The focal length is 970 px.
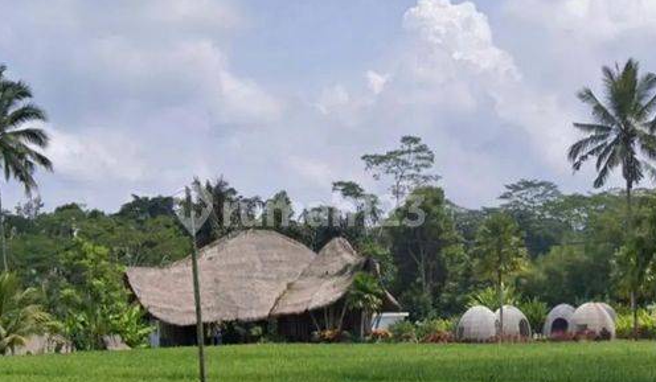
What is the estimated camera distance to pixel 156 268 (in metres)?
41.6

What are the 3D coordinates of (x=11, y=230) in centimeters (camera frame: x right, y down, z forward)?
(-2044, 256, 6219)

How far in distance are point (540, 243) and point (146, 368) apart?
61744 mm

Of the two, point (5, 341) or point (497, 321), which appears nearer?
point (5, 341)

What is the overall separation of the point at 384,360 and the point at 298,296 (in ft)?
63.9

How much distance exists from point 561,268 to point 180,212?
49.2 meters

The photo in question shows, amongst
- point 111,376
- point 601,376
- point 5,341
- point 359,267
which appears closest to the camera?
point 601,376

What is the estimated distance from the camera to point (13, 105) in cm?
3825

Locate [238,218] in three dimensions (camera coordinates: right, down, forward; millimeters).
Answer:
(-4933, 1536, 53606)

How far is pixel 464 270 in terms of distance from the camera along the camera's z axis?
50.0 metres

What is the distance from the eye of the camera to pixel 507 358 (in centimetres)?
2170

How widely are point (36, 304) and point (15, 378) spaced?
19825mm

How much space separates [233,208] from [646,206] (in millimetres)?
22955

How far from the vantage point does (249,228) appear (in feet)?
166

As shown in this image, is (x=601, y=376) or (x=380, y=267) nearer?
(x=601, y=376)

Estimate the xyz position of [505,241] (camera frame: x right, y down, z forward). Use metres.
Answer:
(7.28, 2.06, 40.05)

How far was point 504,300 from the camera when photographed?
154 ft

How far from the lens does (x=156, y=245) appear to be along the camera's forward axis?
56052mm

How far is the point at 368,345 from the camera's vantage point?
1294 inches

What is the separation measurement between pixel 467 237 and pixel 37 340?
44425mm

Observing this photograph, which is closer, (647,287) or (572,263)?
(647,287)

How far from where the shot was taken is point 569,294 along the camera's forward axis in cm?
5536

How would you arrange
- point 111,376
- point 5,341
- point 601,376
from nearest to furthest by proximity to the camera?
point 601,376, point 111,376, point 5,341
